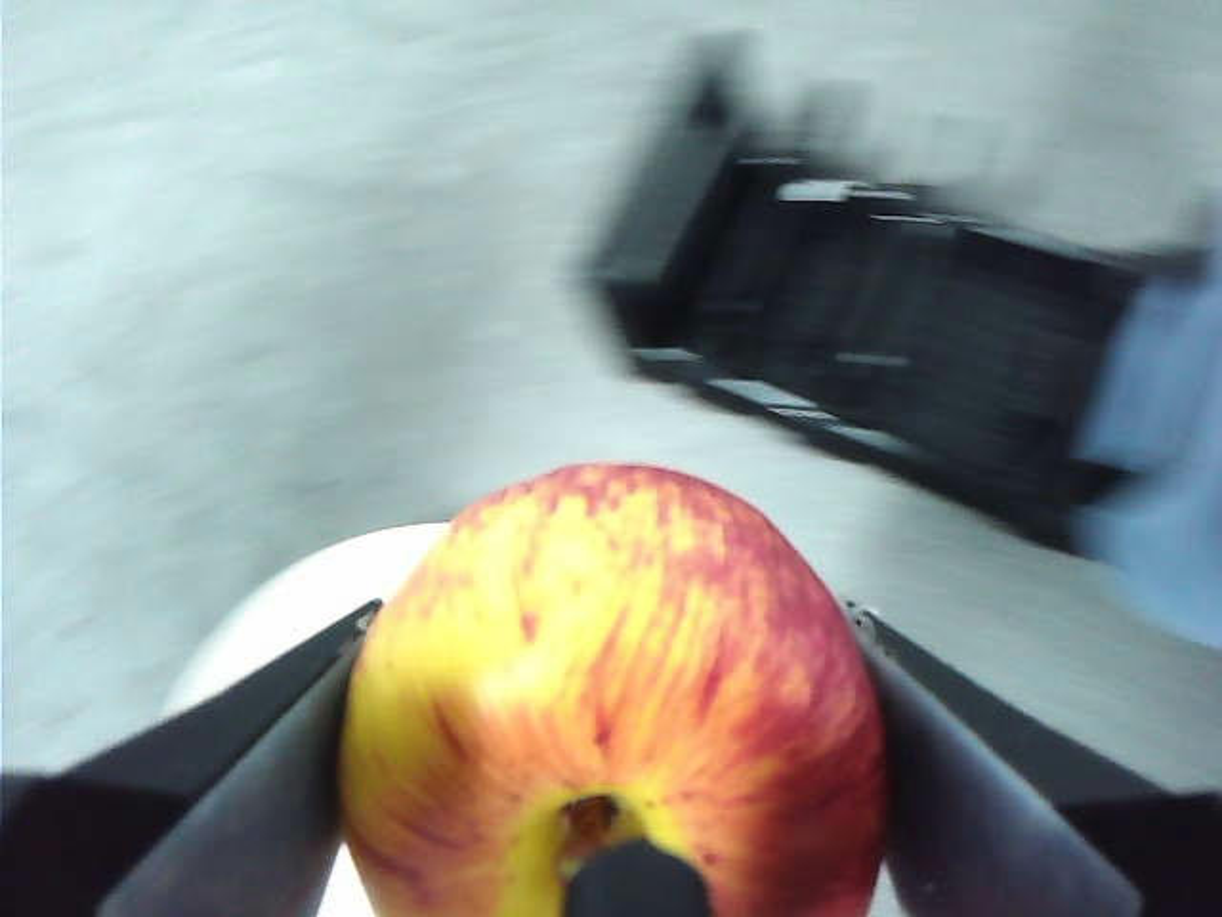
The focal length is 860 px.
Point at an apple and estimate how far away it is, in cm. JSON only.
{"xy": [613, 663], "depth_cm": 9.1}
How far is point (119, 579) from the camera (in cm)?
37.6
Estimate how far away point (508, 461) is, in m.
0.363
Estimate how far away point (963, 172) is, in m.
0.371
